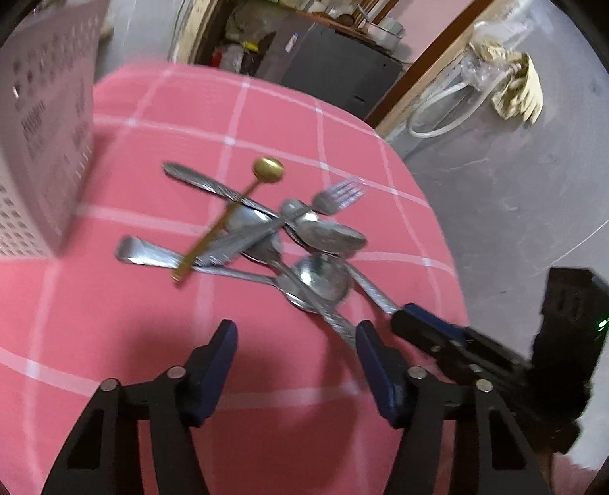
For this photo, is the spot at (264,364) or the spot at (365,266) closer to the camera? Use a full sentence.
In the comparison between the spot at (264,364) and the spot at (365,266), the closer to the camera is the spot at (264,364).
Range to the spot at (445,255)? Use a full sentence.
The picture puts the spot at (445,255) at a depth of 274 millimeters.
Is the spot at (450,245) less than 350 millimeters from the camera? Reply YES or NO.
NO.
How far does the camera sit from the spot at (116,322)? Use a full sentence.
In camera coordinates, the spot at (116,322) has a depth of 96 millimeters.
What's the range from the camera to the spot at (185,65)? Use a full sentence.
Relative to the camera, the spot at (185,65) sits at a depth of 230 millimeters.
